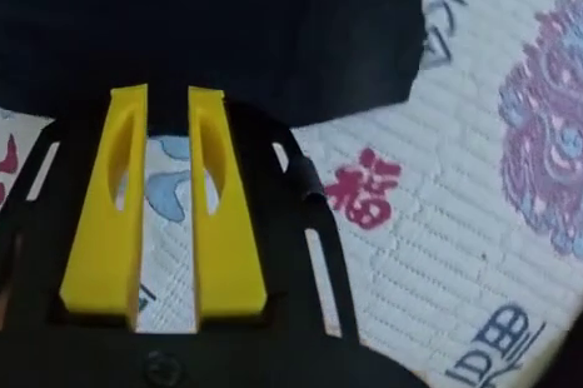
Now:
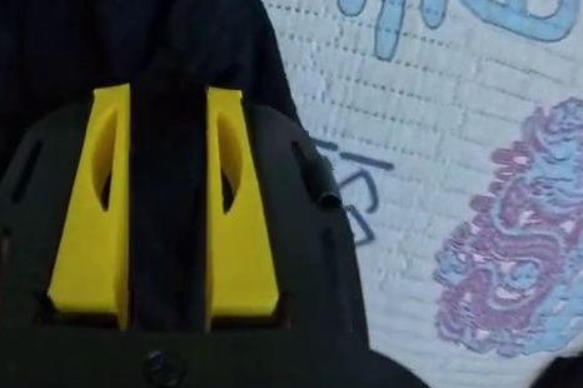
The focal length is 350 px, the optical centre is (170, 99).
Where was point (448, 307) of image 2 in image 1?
[511, 153]
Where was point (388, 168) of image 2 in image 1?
[461, 3]
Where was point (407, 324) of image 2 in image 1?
[475, 165]
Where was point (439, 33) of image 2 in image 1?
out of view
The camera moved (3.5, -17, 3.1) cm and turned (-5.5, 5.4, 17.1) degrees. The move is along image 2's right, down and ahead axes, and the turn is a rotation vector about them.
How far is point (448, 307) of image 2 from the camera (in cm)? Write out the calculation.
In image 1: (511, 153)
Lens distortion: too large to triangulate
Estimated depth: about 14.9 cm
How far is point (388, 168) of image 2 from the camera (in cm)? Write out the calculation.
In image 1: (461, 3)
Lens distortion: too large to triangulate
Estimated depth: about 15.9 cm
